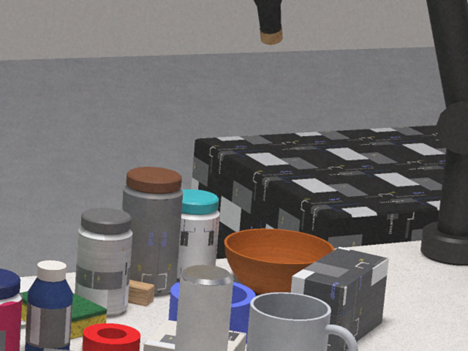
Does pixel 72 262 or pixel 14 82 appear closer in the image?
pixel 72 262

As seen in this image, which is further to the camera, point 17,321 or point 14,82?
point 14,82

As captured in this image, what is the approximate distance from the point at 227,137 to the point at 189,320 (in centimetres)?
167.9

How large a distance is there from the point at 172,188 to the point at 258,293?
0.174m

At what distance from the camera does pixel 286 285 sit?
2102mm

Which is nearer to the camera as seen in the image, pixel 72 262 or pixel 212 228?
pixel 212 228

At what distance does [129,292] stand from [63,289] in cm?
20.6

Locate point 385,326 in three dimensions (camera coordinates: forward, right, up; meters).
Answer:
(2.070, 0.174, -0.174)

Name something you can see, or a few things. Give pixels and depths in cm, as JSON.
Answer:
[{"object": "jar", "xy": [154, 225], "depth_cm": 207.3}, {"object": "bowl", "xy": [272, 251], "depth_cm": 220.8}]

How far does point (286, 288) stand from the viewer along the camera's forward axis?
210.7cm

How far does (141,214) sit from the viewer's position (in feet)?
6.794

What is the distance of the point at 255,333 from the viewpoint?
1.846 meters

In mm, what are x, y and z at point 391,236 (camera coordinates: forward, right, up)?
(3071, 269, -104)

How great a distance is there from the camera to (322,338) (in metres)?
1.847

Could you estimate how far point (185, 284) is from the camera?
5.830ft

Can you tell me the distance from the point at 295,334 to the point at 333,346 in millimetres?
149

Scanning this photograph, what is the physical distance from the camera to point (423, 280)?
223.9 cm

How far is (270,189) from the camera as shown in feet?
10.422
